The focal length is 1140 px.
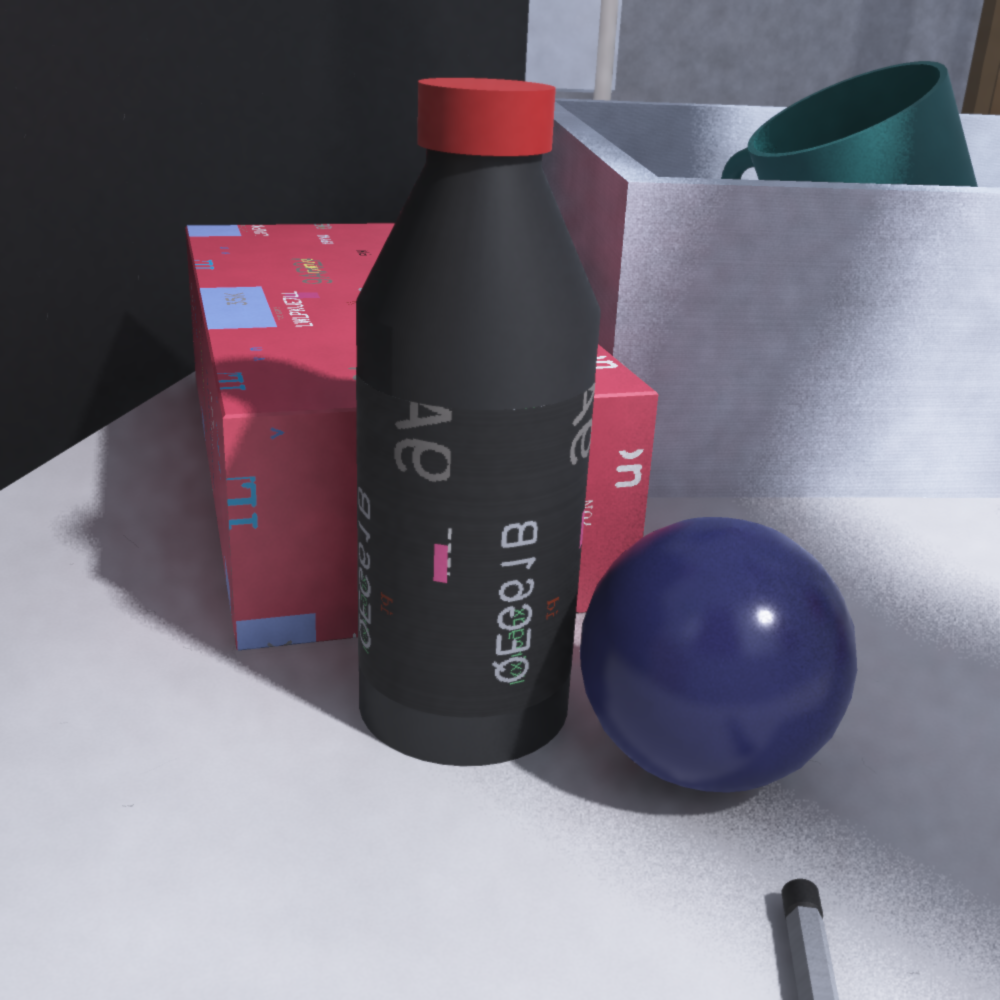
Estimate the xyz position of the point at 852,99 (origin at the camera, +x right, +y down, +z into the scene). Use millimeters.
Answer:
(168, -191, 546)

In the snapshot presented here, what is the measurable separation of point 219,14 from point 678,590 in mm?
519

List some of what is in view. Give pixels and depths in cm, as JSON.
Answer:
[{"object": "ball", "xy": [718, 654], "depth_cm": 24.9}]

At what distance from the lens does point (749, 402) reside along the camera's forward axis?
17.14 inches

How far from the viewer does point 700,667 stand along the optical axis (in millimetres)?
250

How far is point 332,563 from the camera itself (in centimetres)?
33.0

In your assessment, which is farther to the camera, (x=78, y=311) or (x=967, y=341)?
(x=78, y=311)

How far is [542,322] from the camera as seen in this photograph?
24.8cm

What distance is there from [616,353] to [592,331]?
0.538 ft

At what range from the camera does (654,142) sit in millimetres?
672

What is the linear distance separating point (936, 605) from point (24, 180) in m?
0.407

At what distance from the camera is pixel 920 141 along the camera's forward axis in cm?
47.7

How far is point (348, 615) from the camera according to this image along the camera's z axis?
0.339 meters

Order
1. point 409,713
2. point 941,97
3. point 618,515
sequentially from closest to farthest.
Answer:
point 409,713 → point 618,515 → point 941,97

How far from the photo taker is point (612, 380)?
1.132 feet

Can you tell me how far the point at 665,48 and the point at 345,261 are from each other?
3.388m

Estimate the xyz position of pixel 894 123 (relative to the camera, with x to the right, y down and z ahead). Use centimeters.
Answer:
(16.2, -15.5, 47.1)

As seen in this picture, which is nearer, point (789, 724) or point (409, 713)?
point (789, 724)
